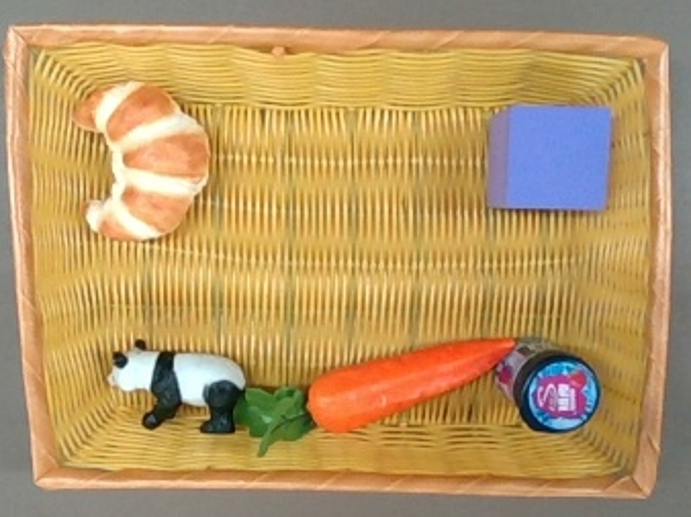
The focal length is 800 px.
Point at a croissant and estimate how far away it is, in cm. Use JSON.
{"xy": [158, 146], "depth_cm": 48.2}
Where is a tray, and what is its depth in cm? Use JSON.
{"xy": [340, 242], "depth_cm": 53.9}
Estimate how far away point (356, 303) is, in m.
0.54
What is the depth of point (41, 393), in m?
0.50
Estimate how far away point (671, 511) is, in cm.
56.7
